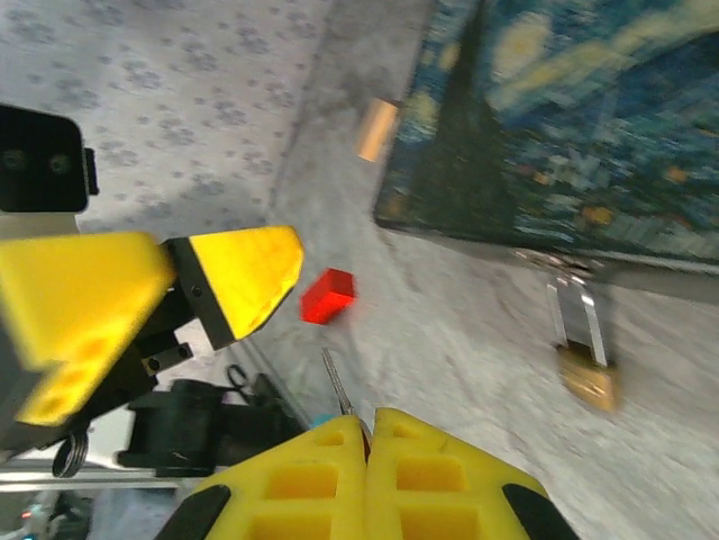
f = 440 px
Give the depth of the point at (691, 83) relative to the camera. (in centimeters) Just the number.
12.9
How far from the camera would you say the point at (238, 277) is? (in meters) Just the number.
0.203
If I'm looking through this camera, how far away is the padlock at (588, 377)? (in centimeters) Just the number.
20.0
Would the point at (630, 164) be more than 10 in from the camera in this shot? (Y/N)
N
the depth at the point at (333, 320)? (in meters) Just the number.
0.453
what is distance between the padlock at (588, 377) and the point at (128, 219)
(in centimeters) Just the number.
65.2
